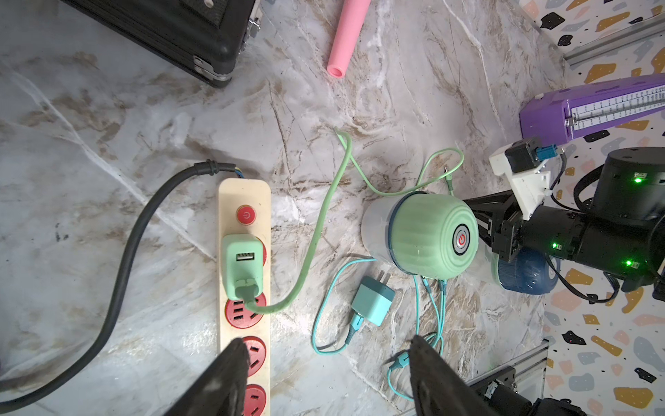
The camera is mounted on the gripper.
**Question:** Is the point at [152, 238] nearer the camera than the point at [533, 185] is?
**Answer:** Yes.

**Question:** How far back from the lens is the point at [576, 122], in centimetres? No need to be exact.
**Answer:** Roughly 45 cm from the viewpoint.

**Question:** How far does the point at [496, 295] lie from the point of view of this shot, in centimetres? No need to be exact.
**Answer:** About 50 cm from the camera.

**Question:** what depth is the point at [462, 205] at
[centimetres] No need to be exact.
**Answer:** Its depth is about 23 cm.

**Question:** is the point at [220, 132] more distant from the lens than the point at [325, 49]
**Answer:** No.

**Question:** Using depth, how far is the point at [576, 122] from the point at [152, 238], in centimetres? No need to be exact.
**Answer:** About 71 cm, straight-line.

